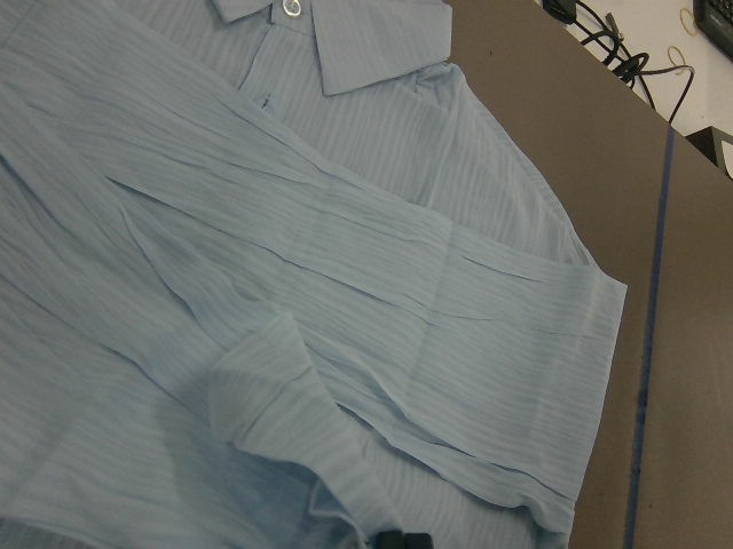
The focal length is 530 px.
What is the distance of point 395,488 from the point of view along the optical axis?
27.7 centimetres

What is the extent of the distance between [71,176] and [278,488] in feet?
0.515

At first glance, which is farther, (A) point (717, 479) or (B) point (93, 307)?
(A) point (717, 479)

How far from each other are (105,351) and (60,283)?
3.3cm

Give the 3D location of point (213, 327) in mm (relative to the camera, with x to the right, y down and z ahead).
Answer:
(-68, 22, 237)

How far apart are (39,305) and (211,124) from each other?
12.1 centimetres

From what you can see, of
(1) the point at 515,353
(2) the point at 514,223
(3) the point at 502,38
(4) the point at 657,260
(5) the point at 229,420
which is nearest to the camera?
(5) the point at 229,420

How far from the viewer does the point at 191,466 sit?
219 millimetres

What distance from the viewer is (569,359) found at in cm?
37.1

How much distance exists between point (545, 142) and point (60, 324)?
1.174 ft

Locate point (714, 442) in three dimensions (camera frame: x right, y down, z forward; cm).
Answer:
(28.9, 13.7, 44.1)

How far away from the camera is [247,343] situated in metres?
0.232

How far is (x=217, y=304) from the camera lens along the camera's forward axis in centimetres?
24.1

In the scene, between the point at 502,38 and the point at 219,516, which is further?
the point at 502,38

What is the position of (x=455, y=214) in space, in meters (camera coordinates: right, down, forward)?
(0.057, -0.041, 0.345)

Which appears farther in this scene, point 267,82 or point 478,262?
point 478,262

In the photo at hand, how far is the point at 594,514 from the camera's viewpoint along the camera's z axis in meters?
0.350

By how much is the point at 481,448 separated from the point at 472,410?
2.2cm

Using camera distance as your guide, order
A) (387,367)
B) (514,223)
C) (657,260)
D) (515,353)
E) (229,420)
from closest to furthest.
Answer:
(229,420) < (387,367) < (515,353) < (514,223) < (657,260)

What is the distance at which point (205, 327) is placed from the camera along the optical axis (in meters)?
0.235

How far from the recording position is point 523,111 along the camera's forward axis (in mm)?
415

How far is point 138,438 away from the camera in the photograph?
21.4cm

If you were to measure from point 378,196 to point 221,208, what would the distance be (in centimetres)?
9.4
